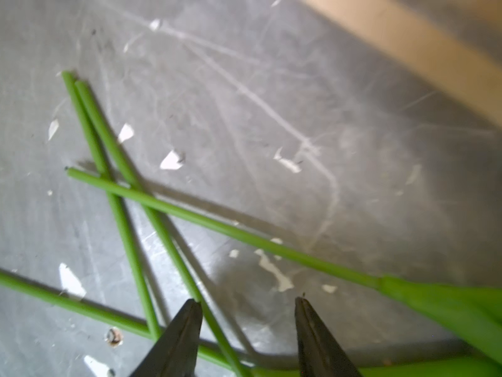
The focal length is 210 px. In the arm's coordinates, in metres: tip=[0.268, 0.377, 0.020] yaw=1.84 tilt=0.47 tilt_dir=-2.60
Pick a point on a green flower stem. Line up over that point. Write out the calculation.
Green flower stem: at (132, 250)
Where the gripper would land: (246, 296)
Error right in the image ~ -0.062 m
Error up in the image ~ 0.020 m
Image right, in the arm's axes = (cos(yaw), sin(yaw)) = (cos(1.84), sin(1.84)) = (-0.266, 0.964)
Image up, in the arm's axes = (-sin(yaw), cos(yaw)) = (-0.964, -0.266)
Move = error right * image right + error up * image up = -0.062 * (-0.266, 0.964) + 0.020 * (-0.964, -0.266) = (-0.003, -0.065) m
Target = tip + move = (0.268, 0.377) + (-0.003, -0.065) = (0.265, 0.312) m
Distance to move = sqrt((-0.003)**2 + (-0.065)**2) = 0.065 m
Lined up already (within 0.02 m)? 0.065 >= 0.02, so no
